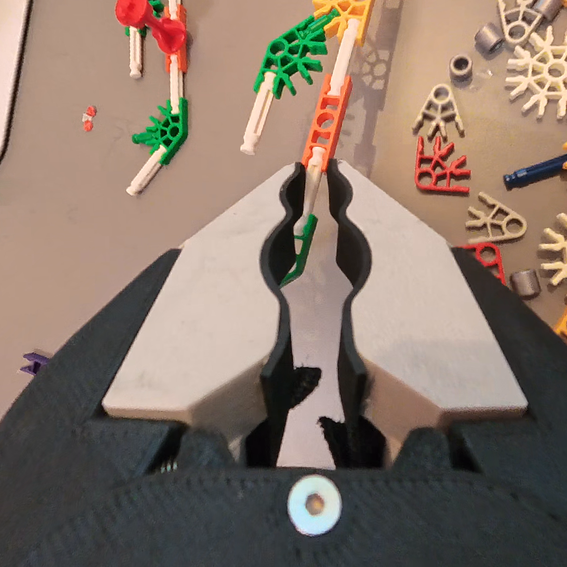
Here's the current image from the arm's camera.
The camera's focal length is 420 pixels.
<question>Compute the depth of the spot at pixel (60, 93) in camera coordinates. Don't use digits.</question>
<answer>Two hundred sixty millimetres</answer>
<question>Which is closest to the camera between the spot at pixel (491, 553) and the spot at pixel (449, 349)?</question>
<answer>The spot at pixel (491, 553)</answer>
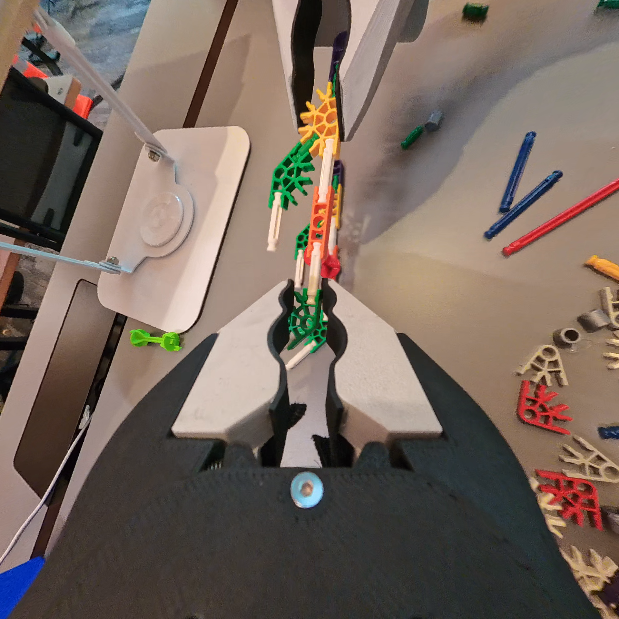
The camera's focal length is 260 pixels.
<question>Compute the depth of the spot at pixel (78, 27) in camera coordinates. Don't use digits.</question>
<answer>Two thousand five hundred ninety-six millimetres</answer>
<question>Which is closest to the camera between the spot at pixel (443, 289) and the spot at pixel (279, 122)?</question>
<answer>The spot at pixel (443, 289)</answer>
